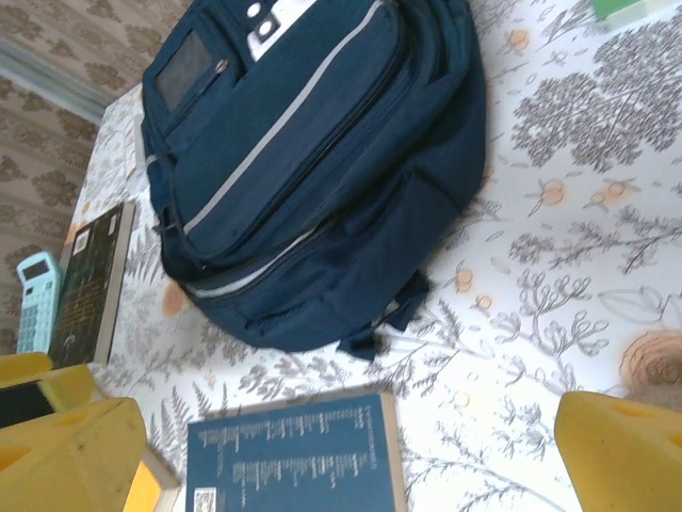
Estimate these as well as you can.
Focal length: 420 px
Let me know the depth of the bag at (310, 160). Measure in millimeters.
~273mm
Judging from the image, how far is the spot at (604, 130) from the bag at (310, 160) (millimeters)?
~172mm
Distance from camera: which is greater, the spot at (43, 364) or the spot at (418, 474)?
the spot at (43, 364)
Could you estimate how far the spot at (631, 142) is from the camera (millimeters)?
~217mm
